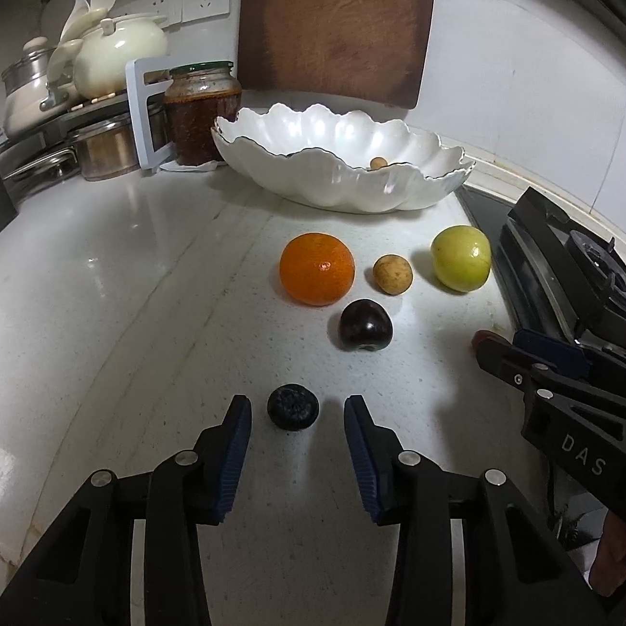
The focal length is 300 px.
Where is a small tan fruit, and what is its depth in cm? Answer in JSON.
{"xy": [392, 272], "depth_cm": 17.8}
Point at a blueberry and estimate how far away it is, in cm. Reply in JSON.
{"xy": [293, 407], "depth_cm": 12.5}
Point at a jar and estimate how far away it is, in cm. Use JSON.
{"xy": [202, 92], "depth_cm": 25.7}
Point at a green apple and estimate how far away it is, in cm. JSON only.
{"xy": [459, 248], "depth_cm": 17.2}
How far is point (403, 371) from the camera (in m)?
0.15
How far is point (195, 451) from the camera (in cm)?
8.2
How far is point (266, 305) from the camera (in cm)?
18.1
